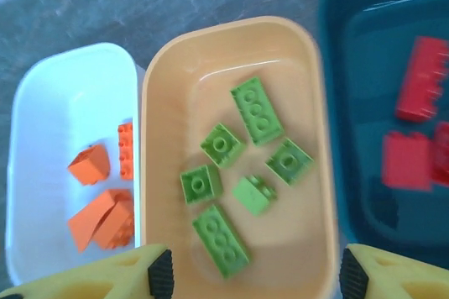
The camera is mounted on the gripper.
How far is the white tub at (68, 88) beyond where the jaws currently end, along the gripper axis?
31.4 cm

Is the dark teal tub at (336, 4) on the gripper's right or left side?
right

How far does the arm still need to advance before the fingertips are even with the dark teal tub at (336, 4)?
23.0 cm

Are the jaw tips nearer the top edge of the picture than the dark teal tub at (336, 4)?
no

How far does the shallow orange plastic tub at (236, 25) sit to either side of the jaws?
left 1.8 cm

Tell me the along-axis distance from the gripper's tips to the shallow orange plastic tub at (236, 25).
22.7 cm

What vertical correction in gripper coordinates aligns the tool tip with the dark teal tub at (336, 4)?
up 5.1 cm

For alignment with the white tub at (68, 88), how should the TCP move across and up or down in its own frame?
left 22.9 cm and down 5.0 cm

